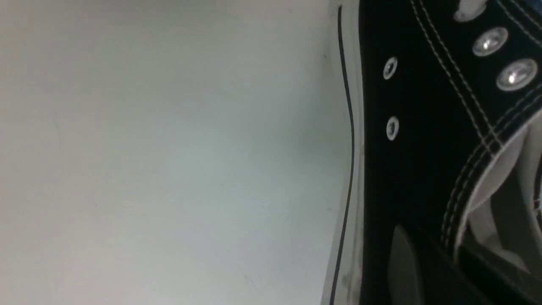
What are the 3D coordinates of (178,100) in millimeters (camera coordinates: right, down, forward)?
(-66, -39, 266)

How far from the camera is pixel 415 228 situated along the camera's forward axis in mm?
109

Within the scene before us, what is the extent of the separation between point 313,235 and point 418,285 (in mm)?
221

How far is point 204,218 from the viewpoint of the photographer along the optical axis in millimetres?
273

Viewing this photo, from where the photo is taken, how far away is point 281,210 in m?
0.296

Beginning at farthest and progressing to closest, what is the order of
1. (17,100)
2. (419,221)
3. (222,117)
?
1. (222,117)
2. (17,100)
3. (419,221)

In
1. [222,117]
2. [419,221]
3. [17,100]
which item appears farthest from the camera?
[222,117]

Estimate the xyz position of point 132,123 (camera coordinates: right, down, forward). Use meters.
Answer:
(-0.093, -0.022, 0.254)

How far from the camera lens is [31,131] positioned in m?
0.233

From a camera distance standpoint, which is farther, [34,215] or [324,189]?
[324,189]

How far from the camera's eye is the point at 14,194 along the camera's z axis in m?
0.229

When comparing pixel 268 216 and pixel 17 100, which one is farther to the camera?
pixel 268 216

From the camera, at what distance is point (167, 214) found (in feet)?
0.864

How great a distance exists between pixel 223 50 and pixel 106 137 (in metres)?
0.101

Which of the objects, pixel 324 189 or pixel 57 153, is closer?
pixel 57 153

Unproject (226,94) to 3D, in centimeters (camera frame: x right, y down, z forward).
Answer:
(-3.4, -4.6, 27.9)

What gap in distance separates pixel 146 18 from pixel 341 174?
18.7 centimetres

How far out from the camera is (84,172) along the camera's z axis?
0.800ft

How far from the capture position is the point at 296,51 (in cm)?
30.0

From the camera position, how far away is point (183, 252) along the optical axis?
0.268 meters

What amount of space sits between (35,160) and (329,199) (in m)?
0.209

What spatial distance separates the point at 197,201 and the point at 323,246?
111 millimetres

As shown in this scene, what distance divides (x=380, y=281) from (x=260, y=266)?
0.176 m
